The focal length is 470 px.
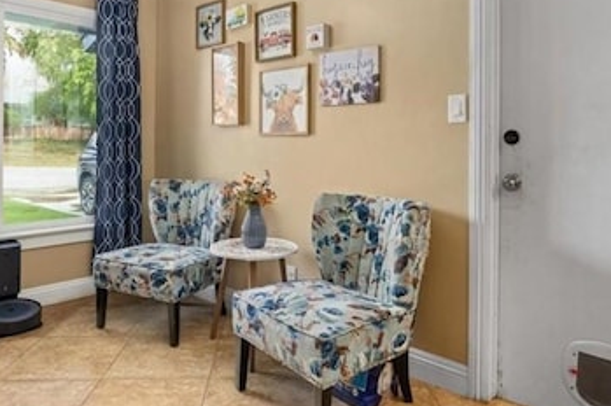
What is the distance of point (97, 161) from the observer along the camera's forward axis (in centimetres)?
333

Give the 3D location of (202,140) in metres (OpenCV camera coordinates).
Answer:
(-0.75, -0.47, 3.32)

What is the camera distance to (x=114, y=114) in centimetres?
329

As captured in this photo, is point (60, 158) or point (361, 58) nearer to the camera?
point (361, 58)

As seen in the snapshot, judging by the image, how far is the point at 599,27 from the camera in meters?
1.79

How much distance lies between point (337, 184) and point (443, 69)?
830 mm

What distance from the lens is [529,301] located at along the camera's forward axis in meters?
2.10

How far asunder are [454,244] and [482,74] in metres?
0.76

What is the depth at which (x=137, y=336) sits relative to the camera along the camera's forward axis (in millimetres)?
2773

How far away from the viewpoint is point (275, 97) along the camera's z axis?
277 cm

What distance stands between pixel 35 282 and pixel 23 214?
47 centimetres

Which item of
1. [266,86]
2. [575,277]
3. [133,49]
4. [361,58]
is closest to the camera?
[575,277]

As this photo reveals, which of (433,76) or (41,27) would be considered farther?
(41,27)

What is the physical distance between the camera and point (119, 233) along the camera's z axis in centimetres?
338

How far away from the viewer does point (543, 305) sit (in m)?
2.07

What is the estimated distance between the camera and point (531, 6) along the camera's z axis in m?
1.93

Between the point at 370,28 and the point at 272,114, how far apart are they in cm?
81

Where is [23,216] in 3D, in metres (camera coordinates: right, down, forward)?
(-1.94, 0.07, 3.17)

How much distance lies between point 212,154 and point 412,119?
1.56 m

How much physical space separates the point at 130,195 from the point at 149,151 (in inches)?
16.7

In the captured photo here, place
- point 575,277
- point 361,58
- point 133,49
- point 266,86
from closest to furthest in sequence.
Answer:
point 575,277 < point 361,58 < point 266,86 < point 133,49

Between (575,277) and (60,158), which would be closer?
(575,277)

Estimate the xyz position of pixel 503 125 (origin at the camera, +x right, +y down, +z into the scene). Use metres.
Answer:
(0.87, -0.36, 2.06)
